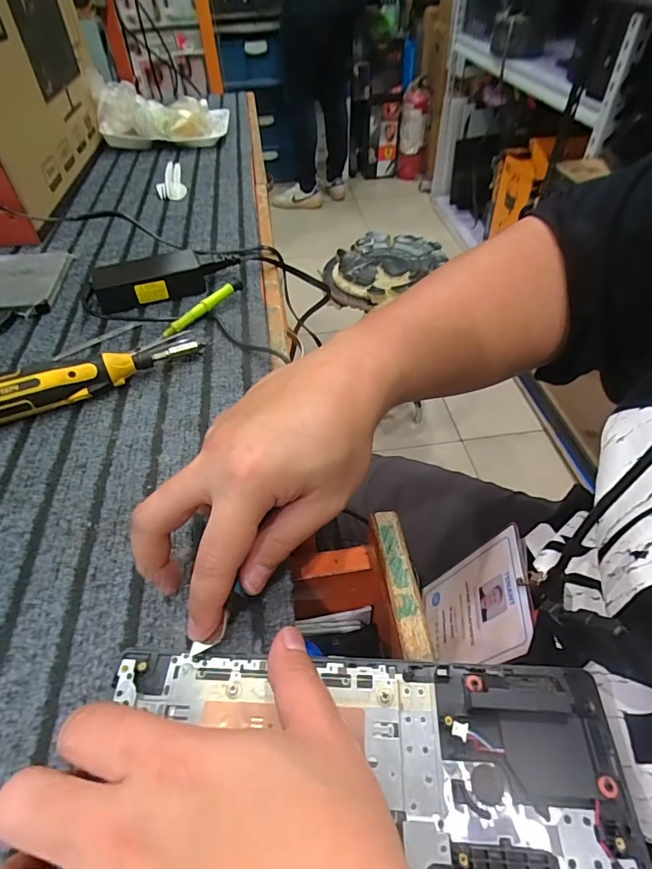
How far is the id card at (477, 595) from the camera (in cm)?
35.8
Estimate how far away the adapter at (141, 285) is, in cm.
47.5
